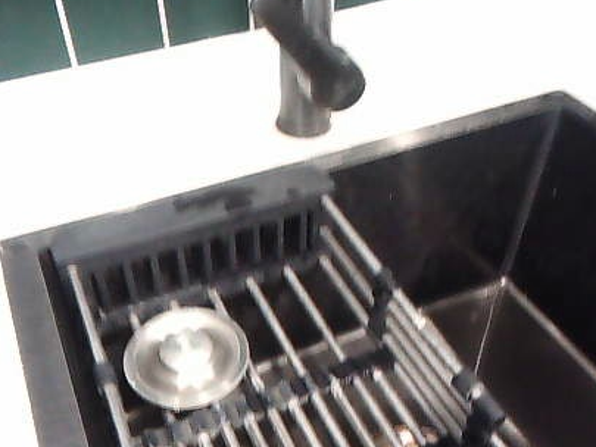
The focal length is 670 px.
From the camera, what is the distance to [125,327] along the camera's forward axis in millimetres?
500

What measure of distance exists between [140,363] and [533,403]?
362 millimetres

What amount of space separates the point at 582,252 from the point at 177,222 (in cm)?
36.8

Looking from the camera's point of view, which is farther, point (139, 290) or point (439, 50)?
point (439, 50)

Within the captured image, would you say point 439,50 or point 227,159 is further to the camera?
point 439,50

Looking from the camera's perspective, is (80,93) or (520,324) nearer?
(80,93)

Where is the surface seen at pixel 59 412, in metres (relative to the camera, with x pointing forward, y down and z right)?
(0.354, 0.103, -0.130)

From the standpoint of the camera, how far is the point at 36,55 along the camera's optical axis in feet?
1.713

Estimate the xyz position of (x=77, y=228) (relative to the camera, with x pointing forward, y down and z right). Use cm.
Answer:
(46.7, 0.4, -15.6)

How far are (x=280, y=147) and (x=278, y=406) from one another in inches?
8.66

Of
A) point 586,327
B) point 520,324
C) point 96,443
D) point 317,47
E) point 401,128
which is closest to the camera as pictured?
point 96,443

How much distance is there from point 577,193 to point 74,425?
18.19 inches

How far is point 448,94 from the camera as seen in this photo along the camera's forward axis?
0.625 m

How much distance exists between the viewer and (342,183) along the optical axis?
541 millimetres

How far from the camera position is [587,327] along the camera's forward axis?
24.71 inches

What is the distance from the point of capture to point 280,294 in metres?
0.558

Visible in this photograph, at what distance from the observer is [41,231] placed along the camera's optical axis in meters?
0.466

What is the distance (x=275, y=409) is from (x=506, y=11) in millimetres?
478

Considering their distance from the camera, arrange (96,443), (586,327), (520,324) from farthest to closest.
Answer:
(520,324) > (586,327) > (96,443)

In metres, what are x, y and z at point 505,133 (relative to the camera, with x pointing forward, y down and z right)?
(0.588, -0.077, 0.178)

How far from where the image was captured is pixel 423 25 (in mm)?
658

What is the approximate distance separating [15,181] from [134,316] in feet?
0.477

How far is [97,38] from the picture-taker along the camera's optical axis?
1.762ft
